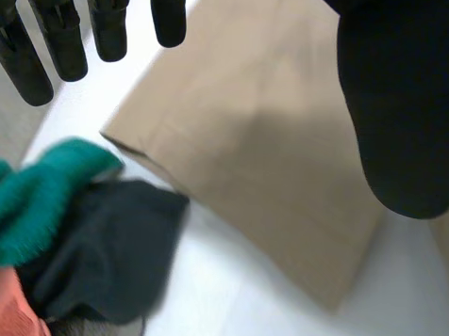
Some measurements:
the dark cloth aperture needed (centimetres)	8.6
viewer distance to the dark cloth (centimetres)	24.1
